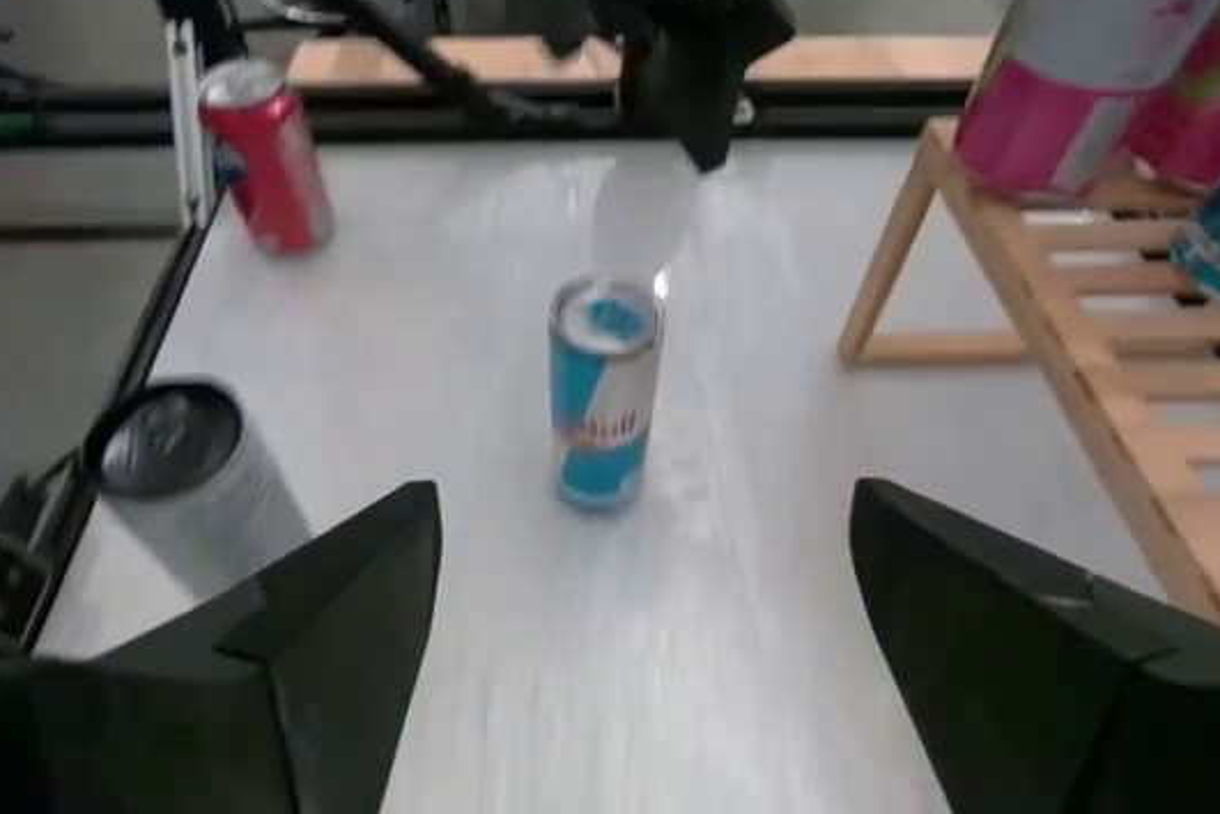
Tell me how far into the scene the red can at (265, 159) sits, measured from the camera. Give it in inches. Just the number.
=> 18.9
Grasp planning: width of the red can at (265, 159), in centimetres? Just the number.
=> 6.2
